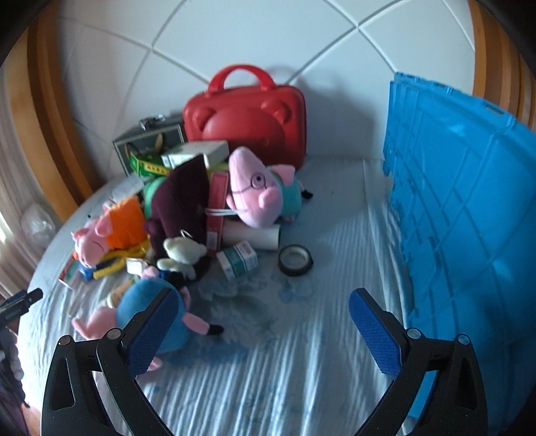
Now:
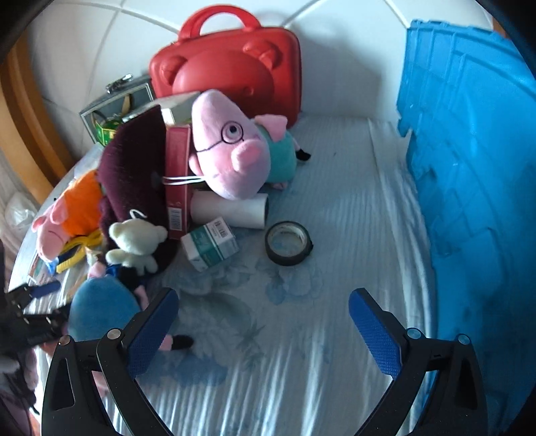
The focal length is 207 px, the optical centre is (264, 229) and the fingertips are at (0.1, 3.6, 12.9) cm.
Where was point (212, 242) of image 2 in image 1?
[240, 257]
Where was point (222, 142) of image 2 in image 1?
[251, 187]
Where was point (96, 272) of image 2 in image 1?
[151, 273]
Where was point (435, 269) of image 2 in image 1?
[411, 278]
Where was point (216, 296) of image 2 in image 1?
[242, 298]
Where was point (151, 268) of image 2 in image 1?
[191, 276]
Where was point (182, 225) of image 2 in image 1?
[217, 245]
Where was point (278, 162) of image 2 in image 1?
[288, 201]
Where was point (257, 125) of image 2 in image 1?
[272, 173]
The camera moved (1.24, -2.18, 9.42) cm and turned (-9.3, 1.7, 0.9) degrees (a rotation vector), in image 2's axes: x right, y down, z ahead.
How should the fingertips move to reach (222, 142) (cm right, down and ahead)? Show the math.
In image 1: (251, 187)
Lens distortion: too large to triangulate
Depth by eye ≈ 18.7 cm
Right of the camera ≈ -4.1 cm
Down from the camera ≈ -8.4 cm
From the fingertips = (right, down, depth) - fingertips = (-4.1, -8.4, 18.7) - (0.1, 3.6, 12.9) = (-4.2, -12.0, 5.8) cm
Between the fingers? no
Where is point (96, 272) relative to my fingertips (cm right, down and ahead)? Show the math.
In image 1: (151, 273)
Lens distortion: too large to triangulate
Depth by eye ≈ 16.1 cm
Right of the camera ≈ -17.6 cm
Down from the camera ≈ 4.5 cm
From the fingertips = (right, down, depth) - fingertips = (-17.6, 4.5, 16.1) - (0.1, 3.6, 12.9) = (-17.7, 0.9, 3.2) cm
Between the fingers? no
